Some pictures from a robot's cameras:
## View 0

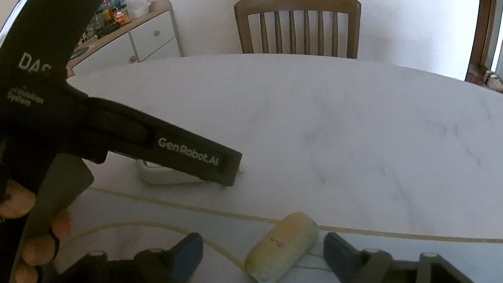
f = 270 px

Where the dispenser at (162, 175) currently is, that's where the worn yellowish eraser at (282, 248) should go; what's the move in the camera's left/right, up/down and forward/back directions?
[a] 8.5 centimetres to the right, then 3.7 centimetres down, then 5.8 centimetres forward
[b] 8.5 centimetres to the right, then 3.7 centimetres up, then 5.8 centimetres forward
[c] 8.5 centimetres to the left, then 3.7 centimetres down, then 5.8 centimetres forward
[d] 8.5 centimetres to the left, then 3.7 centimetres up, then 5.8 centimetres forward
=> d
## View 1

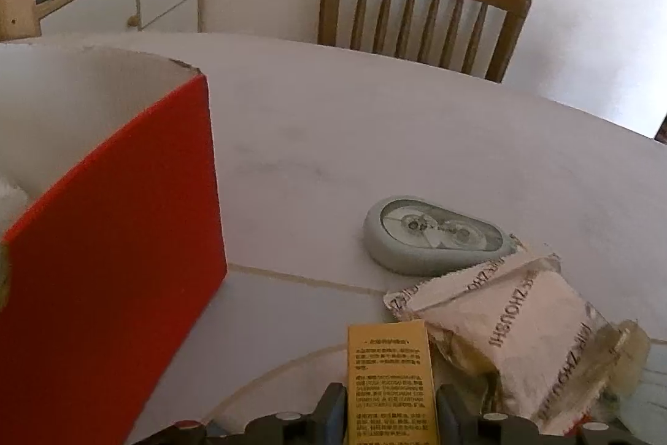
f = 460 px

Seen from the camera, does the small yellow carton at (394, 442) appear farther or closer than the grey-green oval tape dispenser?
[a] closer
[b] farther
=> a
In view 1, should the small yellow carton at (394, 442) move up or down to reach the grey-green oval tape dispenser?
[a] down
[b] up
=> b
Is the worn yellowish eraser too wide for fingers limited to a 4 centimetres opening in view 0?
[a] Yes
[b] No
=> b
